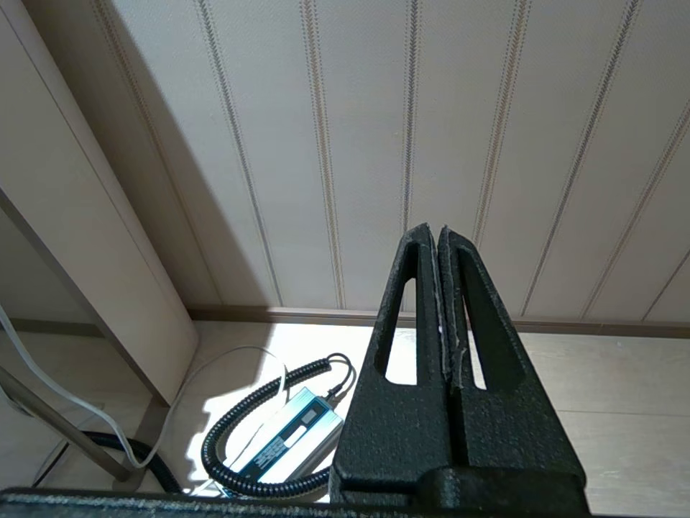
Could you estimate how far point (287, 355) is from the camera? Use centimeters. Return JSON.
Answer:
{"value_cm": 71.3}
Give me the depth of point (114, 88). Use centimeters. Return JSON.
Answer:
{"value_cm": 48.9}
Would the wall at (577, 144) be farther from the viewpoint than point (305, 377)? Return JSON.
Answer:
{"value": false}
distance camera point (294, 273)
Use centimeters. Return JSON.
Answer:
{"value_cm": 68.8}
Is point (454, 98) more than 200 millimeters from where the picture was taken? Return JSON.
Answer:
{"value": true}
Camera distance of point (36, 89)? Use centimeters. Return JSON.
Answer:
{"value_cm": 42.5}
